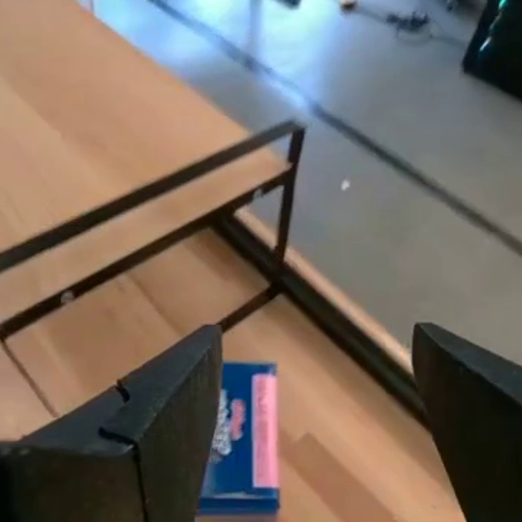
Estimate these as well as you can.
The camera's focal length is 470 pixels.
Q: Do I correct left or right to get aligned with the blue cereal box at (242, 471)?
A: left
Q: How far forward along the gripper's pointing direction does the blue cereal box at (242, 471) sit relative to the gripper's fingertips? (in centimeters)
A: 6.8
